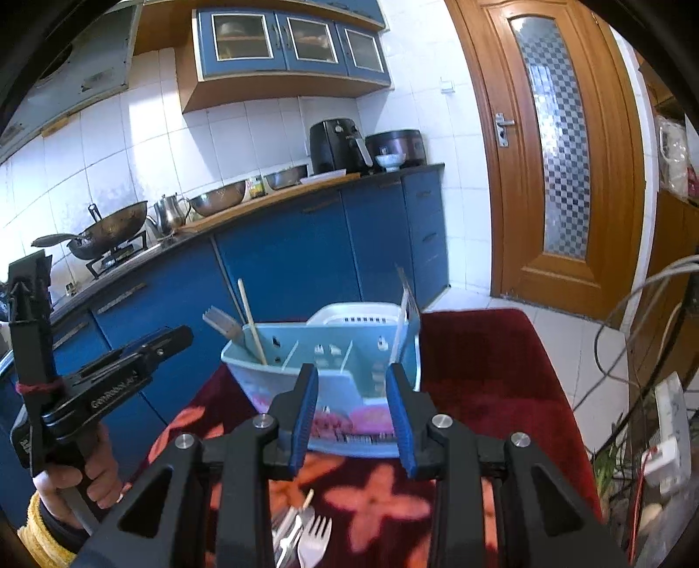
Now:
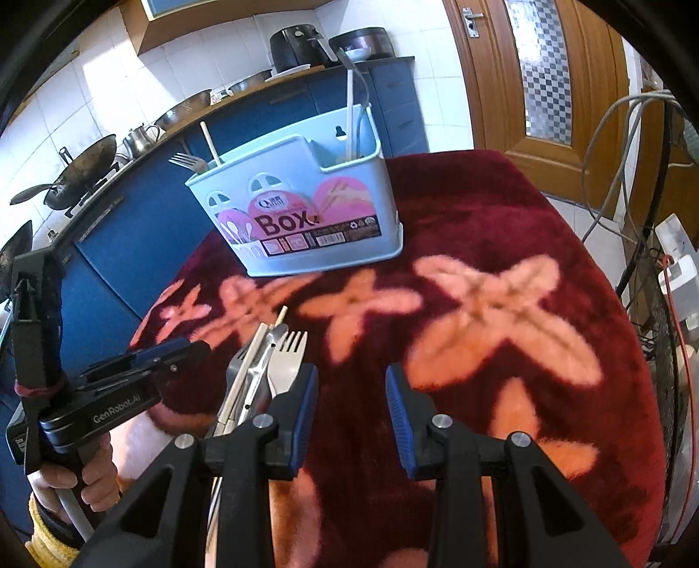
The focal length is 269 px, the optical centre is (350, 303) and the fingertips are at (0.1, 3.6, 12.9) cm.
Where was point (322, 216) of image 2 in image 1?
[355, 427]
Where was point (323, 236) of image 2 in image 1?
[353, 436]
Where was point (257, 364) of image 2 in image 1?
[288, 537]
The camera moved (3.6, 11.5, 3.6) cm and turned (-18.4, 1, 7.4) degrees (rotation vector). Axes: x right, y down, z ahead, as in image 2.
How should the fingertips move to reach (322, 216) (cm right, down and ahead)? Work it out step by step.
In image 1: (355, 427)
Lens distortion: too large to triangulate
Depth by eye ≈ 22.9 cm
Right of the camera ≈ -2.5 cm
Down from the camera ≈ -7.7 cm
Offset = (right, down, depth) − fingertips = (-2.5, -7.7, 22.9) − (0.1, 3.6, 12.9) = (-2.6, -11.3, 10.0) cm
If I closed now, would that point be between the fingertips? no
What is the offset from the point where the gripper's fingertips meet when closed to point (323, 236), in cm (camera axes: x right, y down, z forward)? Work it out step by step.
In image 1: (353, 436)
Lens distortion: too large to triangulate
Depth by eye ≈ 24.7 cm
Right of the camera = (x − centre x) × depth ÷ focal length = (323 − 350) × 24.7 ÷ 269 = -2.5 cm
Down from the camera = (y − centre y) × depth ÷ focal length = (236 − 303) × 24.7 ÷ 269 = -6.2 cm
Offset = (right, down, depth) − fingertips = (-2.5, -6.2, 24.7) − (0.1, 3.6, 12.9) = (-2.6, -9.8, 11.8) cm
If I closed now, would that point be between the fingertips? no
